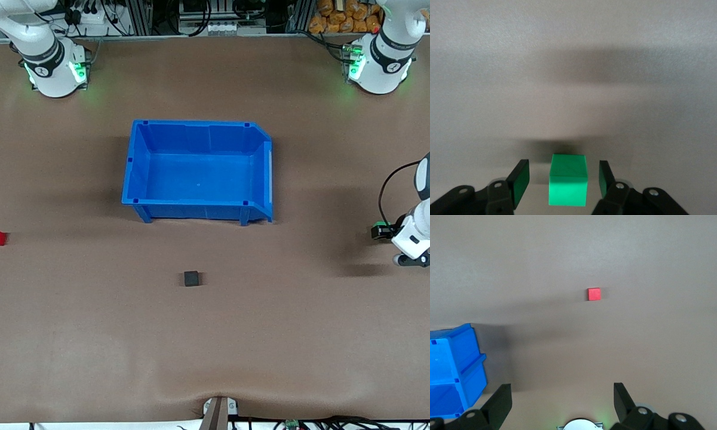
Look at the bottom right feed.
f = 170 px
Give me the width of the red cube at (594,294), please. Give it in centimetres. 3.9 centimetres.
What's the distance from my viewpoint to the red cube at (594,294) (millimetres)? 523 millimetres.
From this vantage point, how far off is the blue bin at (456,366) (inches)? 18.1 inches.
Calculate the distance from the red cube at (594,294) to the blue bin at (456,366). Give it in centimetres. 43.1 centimetres.
